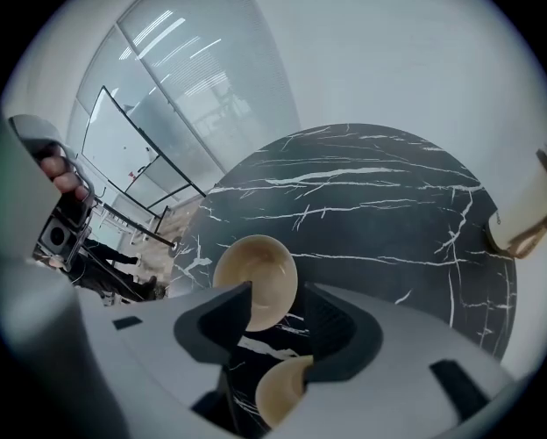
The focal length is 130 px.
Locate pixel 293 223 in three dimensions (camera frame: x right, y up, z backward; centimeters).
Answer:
(3.5, -0.7, -23.0)

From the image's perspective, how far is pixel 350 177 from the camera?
23.5 cm

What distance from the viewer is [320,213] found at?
220 mm

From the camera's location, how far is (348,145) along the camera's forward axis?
285mm

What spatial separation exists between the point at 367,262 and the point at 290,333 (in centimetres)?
14.2

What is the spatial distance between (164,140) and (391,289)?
2038mm

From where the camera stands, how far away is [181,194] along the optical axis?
1.924 metres

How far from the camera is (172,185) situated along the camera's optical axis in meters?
1.732

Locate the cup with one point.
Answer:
(520, 216)

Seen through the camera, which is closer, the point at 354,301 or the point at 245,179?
the point at 354,301

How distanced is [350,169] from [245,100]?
1.335 metres

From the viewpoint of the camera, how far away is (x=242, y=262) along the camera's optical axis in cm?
19.7

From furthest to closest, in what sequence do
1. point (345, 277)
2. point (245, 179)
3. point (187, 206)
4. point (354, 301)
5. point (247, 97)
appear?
point (187, 206), point (247, 97), point (245, 179), point (345, 277), point (354, 301)

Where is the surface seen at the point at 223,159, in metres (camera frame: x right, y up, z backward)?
(-0.626, 0.739, -1.494)

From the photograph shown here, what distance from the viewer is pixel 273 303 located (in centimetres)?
16.8

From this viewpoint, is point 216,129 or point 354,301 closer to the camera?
point 354,301

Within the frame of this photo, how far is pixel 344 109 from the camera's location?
0.822 m

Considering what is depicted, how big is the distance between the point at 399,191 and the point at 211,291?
0.304 metres
